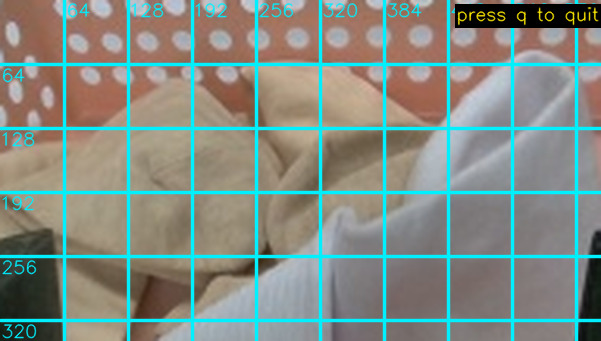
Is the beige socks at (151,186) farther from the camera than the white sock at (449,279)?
Yes.

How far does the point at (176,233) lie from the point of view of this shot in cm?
~20.9 centimetres.

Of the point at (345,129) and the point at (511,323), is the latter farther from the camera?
No.

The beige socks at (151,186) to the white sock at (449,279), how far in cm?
~10.2 centimetres.

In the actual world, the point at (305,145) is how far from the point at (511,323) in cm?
~9.5 centimetres.

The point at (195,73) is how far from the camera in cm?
~27.7 centimetres.

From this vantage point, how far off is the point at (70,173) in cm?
~22.9 centimetres.

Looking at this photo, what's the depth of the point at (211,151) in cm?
~22.3 centimetres.

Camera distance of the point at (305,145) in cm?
~23.2 centimetres.

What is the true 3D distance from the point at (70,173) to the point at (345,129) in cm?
~9.4 centimetres.

